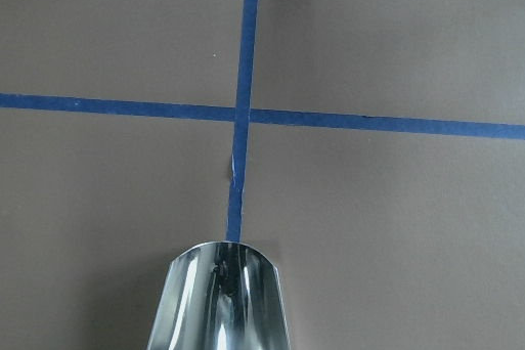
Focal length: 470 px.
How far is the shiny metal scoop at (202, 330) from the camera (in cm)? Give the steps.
Physical size ≈ 8.7 cm
Endpoints: (152, 330), (286, 330)
Size in pixels = 286 - 152 = 134 px
Distance = focal length × physical size / size in pixels = 470 × 8.7 / 134 = 30.5 cm
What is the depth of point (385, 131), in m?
0.333
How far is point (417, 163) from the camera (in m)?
0.331
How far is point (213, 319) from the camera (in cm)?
31.0
